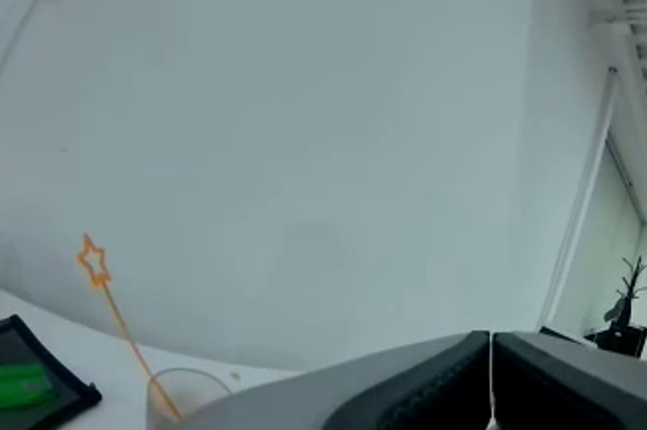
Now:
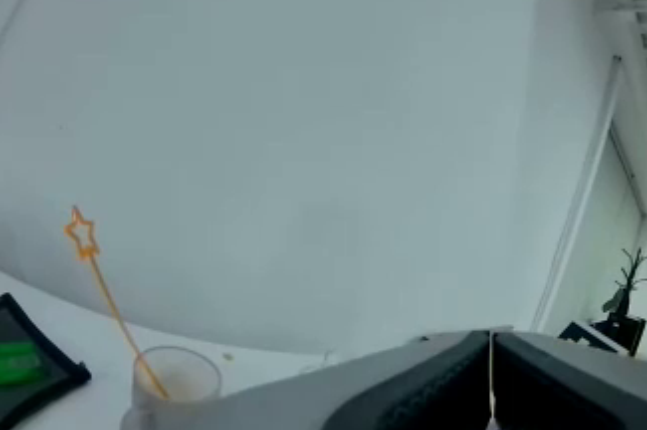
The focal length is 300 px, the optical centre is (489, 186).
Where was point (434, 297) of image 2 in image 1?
[436, 311]
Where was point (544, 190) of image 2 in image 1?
[542, 202]
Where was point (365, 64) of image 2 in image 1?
[364, 84]
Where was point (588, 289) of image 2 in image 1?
[589, 299]
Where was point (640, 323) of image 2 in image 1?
[642, 331]
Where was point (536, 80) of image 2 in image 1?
[532, 94]
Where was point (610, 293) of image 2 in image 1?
[611, 302]
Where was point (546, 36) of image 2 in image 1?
[542, 51]
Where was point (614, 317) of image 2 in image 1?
[615, 326]
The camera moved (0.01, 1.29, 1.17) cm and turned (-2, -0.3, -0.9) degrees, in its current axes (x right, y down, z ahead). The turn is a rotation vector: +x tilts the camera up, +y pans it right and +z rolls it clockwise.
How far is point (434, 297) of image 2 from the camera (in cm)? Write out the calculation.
In image 1: (436, 311)
Lens distortion: too large to triangulate
Depth ≈ 87.6 cm
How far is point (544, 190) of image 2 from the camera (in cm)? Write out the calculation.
In image 1: (542, 202)
Lens distortion: small
Corrected for the turn = (542, 202) rotated by (2, 0.3, 0.9) degrees = (543, 192)
Disparity in y = 192 - 190 = 2 px, too small to triangulate
Depth ≈ 132.0 cm
